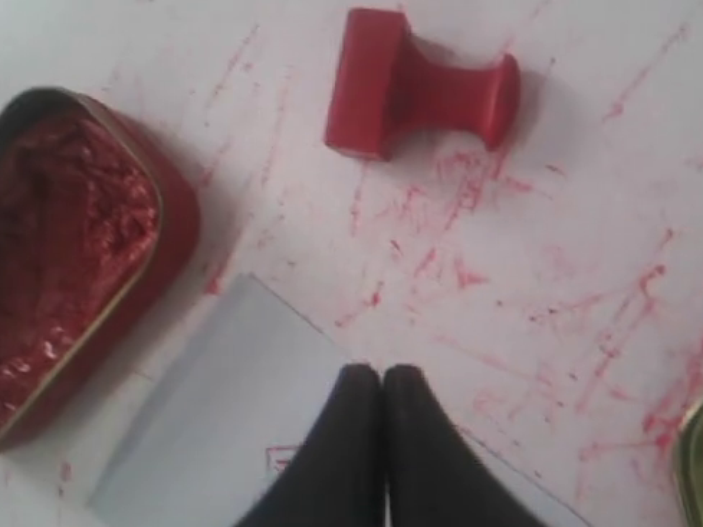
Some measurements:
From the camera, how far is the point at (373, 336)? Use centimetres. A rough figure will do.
I'd estimate 22 centimetres.
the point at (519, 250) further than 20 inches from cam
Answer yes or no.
No
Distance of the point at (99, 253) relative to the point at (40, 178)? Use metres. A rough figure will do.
Around 0.04 metres.
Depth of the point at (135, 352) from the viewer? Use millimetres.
The depth is 253 millimetres.
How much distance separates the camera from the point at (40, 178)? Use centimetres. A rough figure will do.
I'd estimate 26 centimetres.
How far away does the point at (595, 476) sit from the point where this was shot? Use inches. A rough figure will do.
Somewhere near 8 inches.
